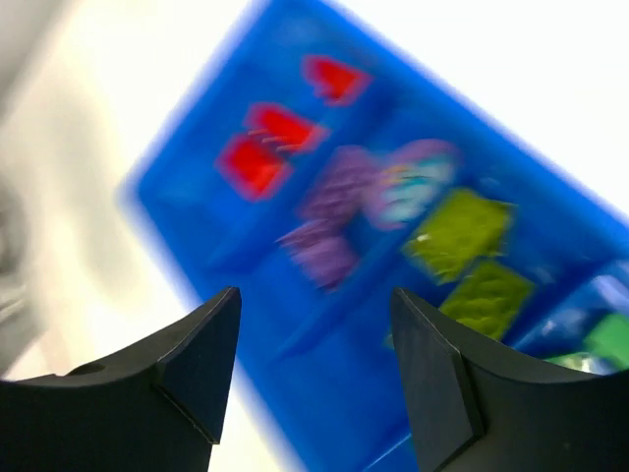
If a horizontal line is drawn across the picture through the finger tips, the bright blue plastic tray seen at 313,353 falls below it.
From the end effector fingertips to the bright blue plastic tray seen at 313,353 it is 15.1 centimeters.
